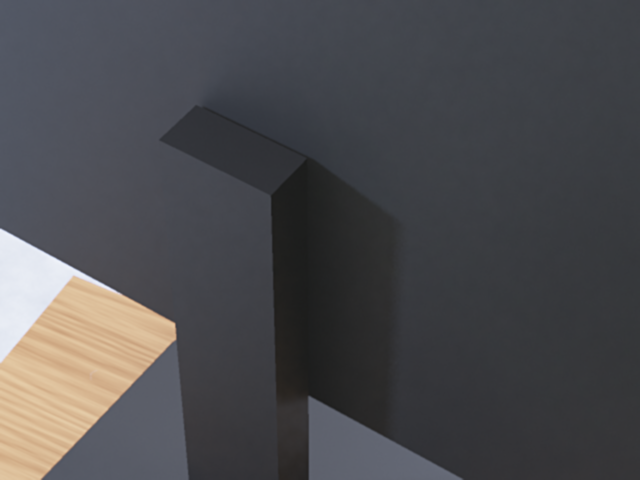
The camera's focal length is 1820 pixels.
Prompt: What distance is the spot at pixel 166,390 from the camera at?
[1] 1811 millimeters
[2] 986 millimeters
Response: 2

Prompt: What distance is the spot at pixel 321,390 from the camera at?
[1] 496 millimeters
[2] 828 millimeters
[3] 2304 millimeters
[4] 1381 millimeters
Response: 2

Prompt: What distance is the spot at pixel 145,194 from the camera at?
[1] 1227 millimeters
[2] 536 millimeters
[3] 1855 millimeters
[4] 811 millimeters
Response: 4

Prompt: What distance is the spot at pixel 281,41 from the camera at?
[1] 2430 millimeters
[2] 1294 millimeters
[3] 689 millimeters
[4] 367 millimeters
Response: 3

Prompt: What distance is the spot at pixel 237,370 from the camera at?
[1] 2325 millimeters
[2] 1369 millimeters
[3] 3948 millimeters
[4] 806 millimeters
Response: 4

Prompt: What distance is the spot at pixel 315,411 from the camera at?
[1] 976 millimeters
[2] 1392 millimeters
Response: 1

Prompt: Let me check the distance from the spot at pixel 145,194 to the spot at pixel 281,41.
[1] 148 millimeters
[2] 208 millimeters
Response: 1

